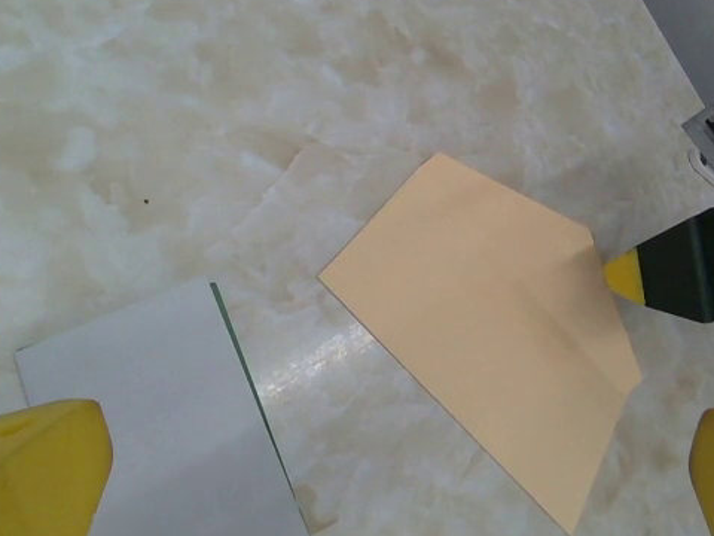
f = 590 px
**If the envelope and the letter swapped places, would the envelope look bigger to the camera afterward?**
Yes.

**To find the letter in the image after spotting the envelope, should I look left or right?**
Left.

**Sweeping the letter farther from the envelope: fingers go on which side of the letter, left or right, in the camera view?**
Right.

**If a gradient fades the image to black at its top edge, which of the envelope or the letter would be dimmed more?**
The envelope.

